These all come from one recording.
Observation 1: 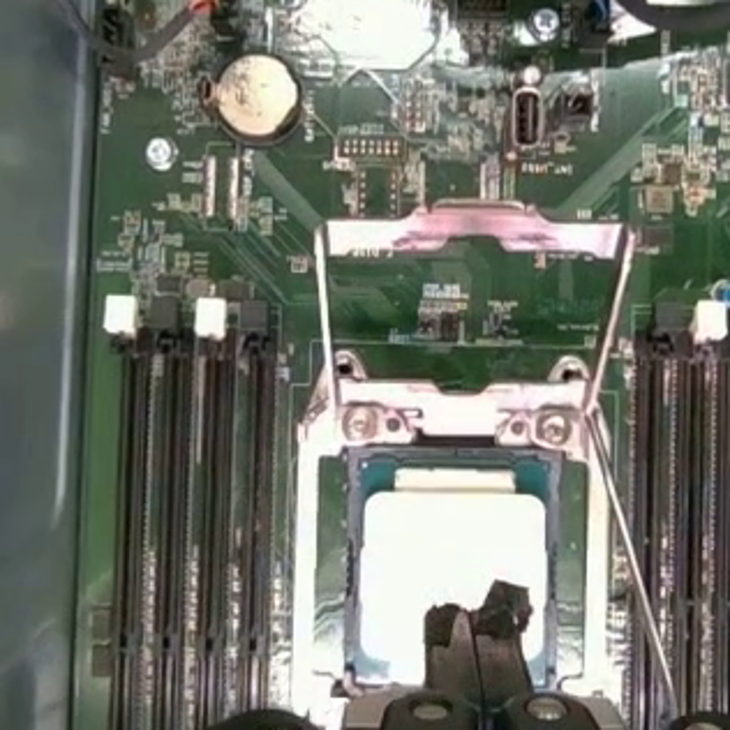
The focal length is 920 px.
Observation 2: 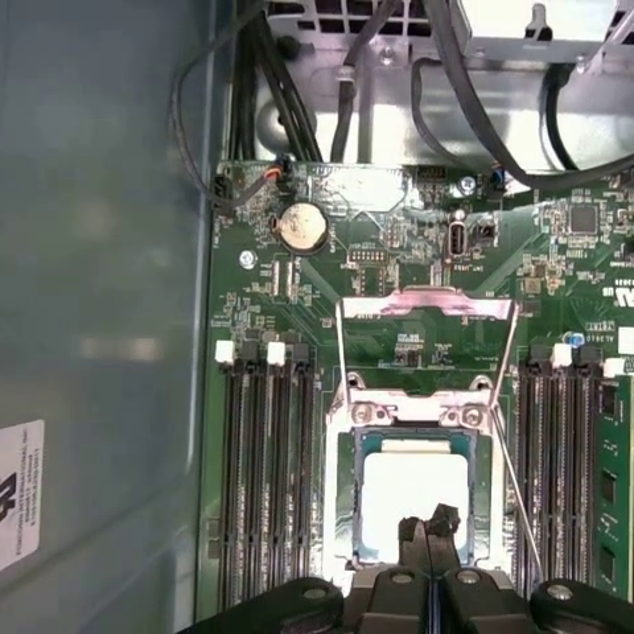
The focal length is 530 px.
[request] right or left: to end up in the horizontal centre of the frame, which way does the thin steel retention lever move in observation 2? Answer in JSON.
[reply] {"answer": "left"}
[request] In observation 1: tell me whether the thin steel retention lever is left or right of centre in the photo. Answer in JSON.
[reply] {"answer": "right"}
